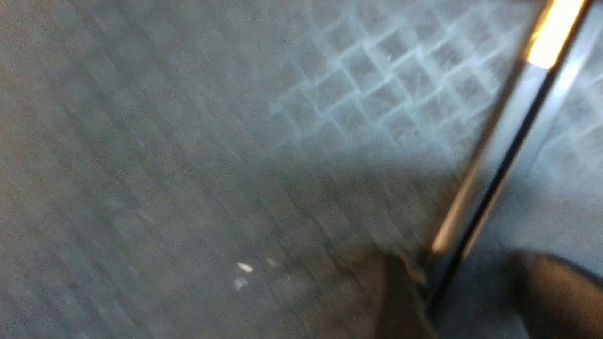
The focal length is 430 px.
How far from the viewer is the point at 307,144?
0.419 feet

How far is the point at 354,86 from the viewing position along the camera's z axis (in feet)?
0.408

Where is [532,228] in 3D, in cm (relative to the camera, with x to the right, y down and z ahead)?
(6.3, 1.5, 12.3)

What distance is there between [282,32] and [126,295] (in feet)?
0.312

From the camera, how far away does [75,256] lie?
137 mm

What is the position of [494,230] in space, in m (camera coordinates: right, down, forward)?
(0.053, 0.015, 0.124)

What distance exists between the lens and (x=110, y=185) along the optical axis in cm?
13.5

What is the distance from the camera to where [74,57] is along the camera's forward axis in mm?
132

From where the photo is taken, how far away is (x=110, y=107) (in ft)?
0.435

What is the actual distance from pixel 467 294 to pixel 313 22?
9.1 cm

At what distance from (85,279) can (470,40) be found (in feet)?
0.451

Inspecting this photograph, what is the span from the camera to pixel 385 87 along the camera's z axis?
0.123 metres

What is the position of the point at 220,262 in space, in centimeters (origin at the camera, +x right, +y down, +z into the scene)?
(-2.8, 2.7, 13.3)

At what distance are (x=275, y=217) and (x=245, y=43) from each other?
0.173ft

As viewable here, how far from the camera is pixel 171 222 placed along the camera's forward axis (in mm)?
133

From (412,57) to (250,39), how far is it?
47mm

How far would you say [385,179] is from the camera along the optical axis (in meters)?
0.126

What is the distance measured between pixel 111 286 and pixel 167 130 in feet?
0.175
